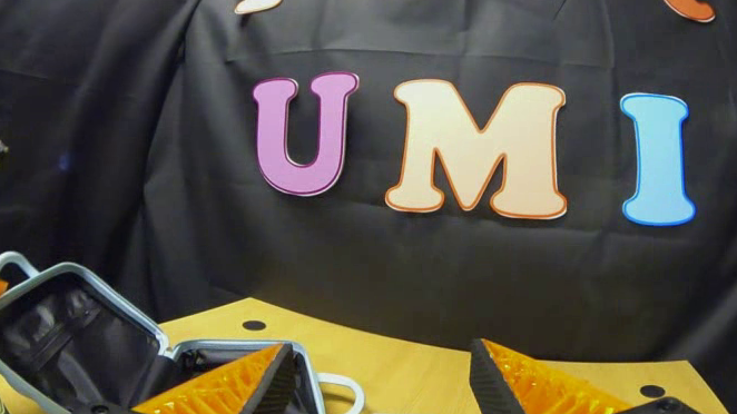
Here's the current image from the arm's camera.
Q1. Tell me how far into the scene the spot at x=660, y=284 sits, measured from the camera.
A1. 50.7 cm.

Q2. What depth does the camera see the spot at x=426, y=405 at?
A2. 49.0 cm.

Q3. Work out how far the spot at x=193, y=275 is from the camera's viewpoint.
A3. 97.7 cm.

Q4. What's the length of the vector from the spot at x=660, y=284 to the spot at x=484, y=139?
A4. 49.6 cm.

